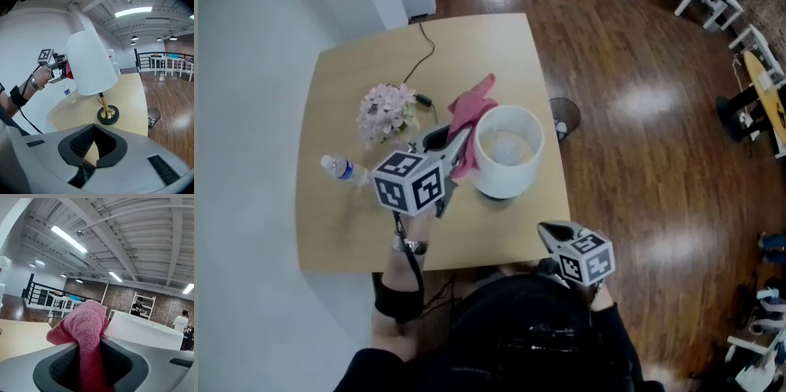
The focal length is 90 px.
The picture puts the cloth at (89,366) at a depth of 8 cm.
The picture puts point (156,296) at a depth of 398 cm.
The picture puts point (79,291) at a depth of 534 cm.
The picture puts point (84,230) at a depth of 229 cm.
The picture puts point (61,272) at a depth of 506 cm.
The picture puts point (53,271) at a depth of 478 cm.
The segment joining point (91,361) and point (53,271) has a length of 563 cm.
